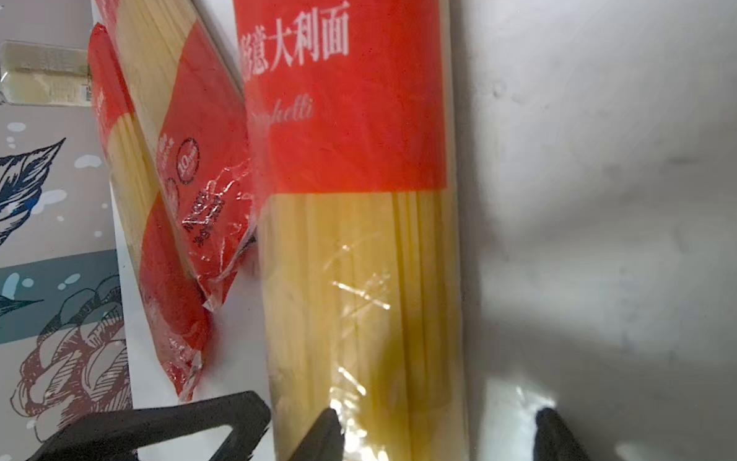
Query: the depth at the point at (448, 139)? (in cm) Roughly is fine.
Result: 10 cm.
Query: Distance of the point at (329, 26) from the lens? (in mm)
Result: 97 mm.
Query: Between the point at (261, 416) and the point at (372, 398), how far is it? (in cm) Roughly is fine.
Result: 10 cm
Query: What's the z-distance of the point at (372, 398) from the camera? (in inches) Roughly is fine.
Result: I'd estimate 4 in.
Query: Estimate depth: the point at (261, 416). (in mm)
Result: The depth is 190 mm.
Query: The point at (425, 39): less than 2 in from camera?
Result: No.
